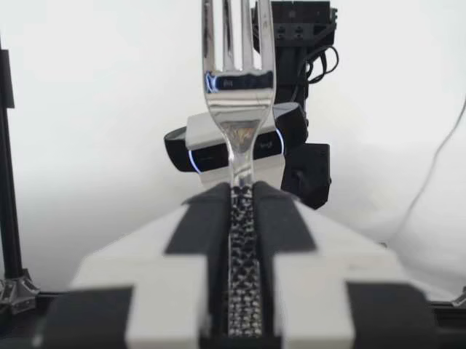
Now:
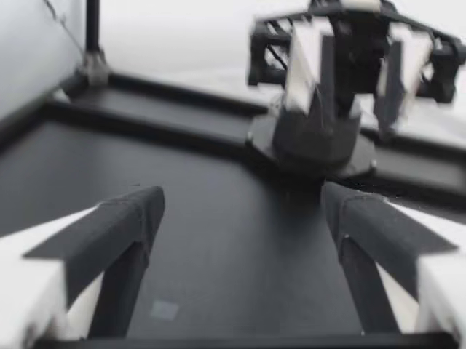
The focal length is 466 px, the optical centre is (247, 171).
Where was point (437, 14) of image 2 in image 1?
[381, 163]
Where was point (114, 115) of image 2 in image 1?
out of view
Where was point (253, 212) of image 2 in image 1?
out of view
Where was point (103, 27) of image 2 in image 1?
[29, 238]
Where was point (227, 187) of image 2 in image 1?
out of view
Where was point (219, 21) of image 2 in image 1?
[157, 208]
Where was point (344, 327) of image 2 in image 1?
out of view
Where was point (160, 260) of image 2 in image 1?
out of view
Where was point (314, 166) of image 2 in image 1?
out of view
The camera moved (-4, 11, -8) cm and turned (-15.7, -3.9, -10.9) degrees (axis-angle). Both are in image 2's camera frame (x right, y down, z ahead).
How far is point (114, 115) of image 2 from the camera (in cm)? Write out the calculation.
Same point in image 1: out of view, so can't triangulate
Depth by eye ≈ 71.3 cm
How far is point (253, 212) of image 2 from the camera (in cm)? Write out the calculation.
Same point in image 1: out of view, so can't triangulate
Depth by eye ≈ 57.4 cm
